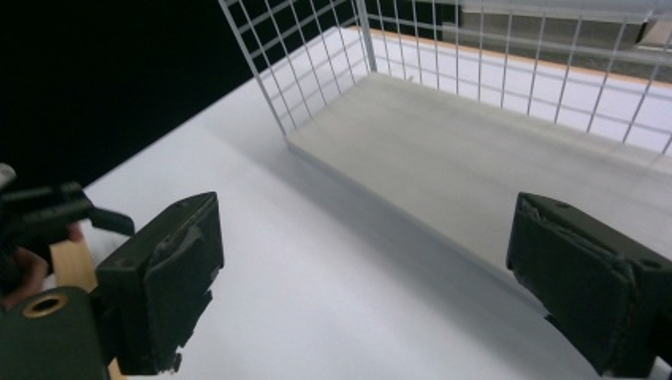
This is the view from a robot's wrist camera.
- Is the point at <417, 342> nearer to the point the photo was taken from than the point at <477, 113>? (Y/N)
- Y
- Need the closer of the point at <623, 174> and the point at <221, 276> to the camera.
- The point at <623, 174>
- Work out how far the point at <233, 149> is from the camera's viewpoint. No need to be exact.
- 44 cm
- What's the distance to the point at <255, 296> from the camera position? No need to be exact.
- 29 cm
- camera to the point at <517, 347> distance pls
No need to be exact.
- 21 cm
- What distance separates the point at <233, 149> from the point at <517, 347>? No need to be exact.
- 37 cm
